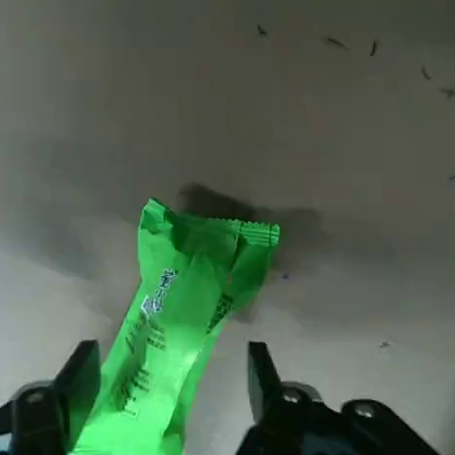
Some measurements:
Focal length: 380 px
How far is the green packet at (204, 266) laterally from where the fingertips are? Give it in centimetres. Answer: right: 1.2 centimeters
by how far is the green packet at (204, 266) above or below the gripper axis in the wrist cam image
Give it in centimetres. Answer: up: 3.9 centimeters
